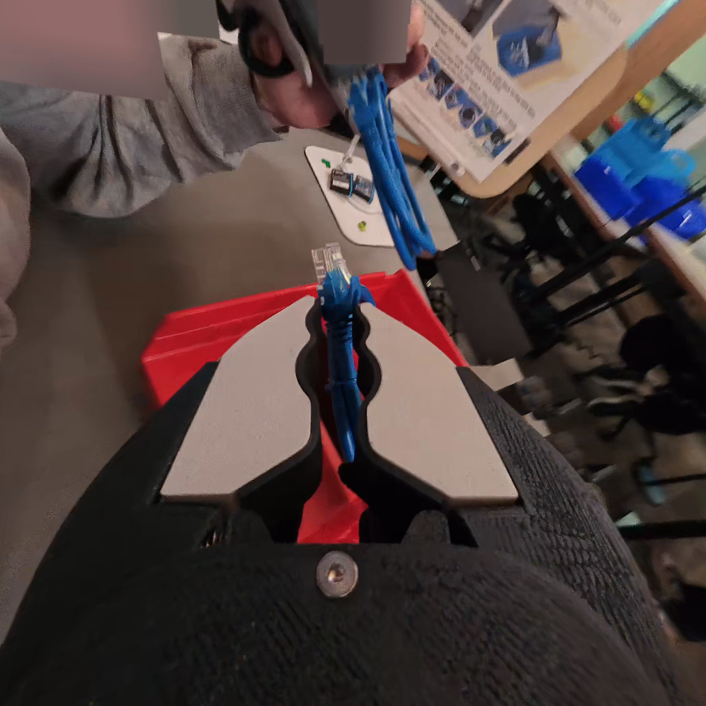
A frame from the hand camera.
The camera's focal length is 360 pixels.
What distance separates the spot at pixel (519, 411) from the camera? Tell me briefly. Looks like 21.9 in.
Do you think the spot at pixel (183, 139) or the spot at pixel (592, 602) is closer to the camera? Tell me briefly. The spot at pixel (592, 602) is closer to the camera.
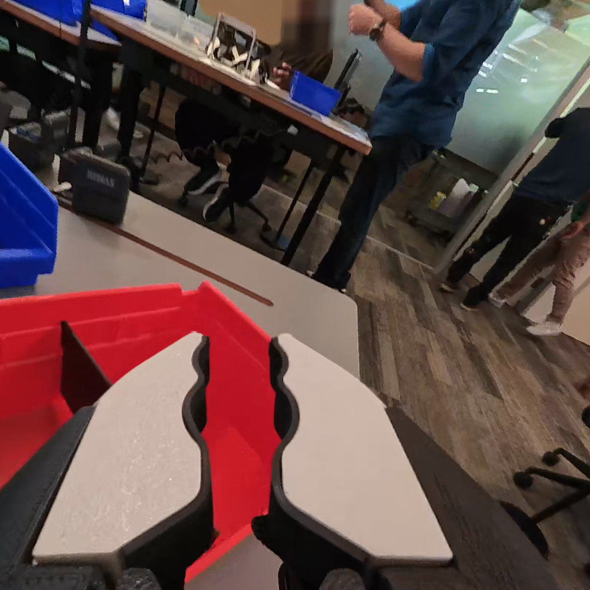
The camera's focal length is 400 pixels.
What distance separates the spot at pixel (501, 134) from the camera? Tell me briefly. Looks like 149.5 in.
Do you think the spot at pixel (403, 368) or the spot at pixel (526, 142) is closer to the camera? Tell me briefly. The spot at pixel (403, 368) is closer to the camera.
